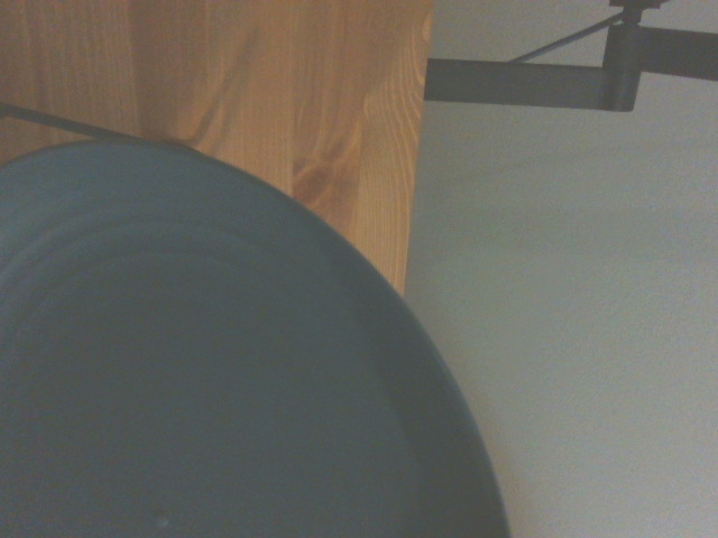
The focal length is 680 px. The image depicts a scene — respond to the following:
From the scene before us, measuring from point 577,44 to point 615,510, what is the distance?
46.8 cm

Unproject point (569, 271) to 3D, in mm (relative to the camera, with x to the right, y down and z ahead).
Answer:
(215, -6, 687)

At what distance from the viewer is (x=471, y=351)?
81.6cm

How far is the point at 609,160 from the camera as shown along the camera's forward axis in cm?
62.9

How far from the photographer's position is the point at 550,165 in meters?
0.677

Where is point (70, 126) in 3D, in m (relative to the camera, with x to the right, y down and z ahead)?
(-0.124, -0.066, 0.298)

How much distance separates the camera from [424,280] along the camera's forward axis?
0.851 m

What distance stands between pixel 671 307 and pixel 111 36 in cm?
52.2

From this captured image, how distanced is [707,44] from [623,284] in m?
0.291

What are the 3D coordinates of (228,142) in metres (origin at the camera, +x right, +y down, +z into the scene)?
(-0.064, -0.067, 0.341)

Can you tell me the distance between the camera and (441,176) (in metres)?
0.792

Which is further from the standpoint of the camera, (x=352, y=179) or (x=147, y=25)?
(x=352, y=179)

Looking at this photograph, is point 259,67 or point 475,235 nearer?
point 259,67

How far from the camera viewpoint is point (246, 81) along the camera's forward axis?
0.333 m

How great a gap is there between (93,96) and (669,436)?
585mm

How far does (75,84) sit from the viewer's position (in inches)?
11.52

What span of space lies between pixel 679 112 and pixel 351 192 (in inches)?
13.29

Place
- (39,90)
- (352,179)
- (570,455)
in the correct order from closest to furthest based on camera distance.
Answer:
(39,90) → (352,179) → (570,455)

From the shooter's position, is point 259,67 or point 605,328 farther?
point 605,328

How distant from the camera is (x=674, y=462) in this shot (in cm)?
64.8

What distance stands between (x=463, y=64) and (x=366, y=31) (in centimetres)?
11.1

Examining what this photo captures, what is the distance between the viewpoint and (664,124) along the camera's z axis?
583 millimetres

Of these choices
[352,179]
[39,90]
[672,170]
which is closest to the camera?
[39,90]
